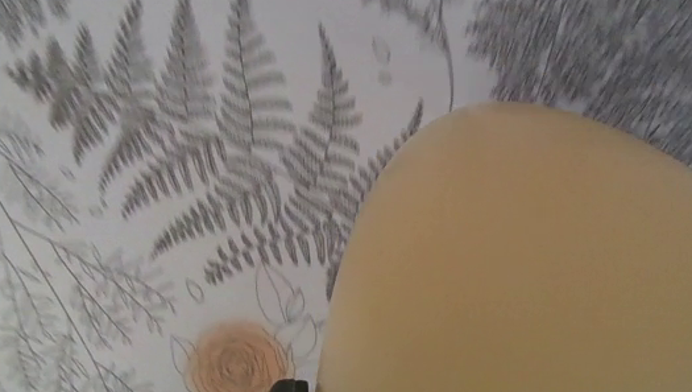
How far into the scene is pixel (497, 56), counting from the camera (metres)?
~0.196 metres
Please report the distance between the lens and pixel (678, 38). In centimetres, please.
~19.6 centimetres
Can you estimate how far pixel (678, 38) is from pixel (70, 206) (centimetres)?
~22.2 centimetres
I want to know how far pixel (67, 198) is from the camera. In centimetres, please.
~20.3 centimetres
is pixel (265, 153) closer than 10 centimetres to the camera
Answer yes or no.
no
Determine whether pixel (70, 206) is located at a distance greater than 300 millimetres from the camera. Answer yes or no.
no
